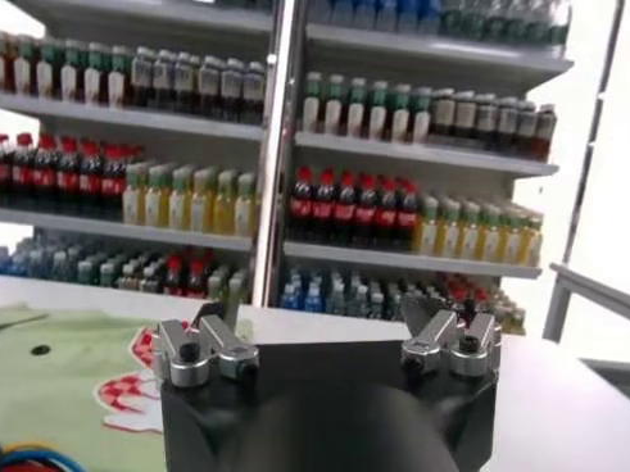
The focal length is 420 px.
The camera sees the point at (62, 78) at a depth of 1.31 m.
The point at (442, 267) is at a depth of 1.35 m.
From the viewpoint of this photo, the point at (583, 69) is 1.68 m away.
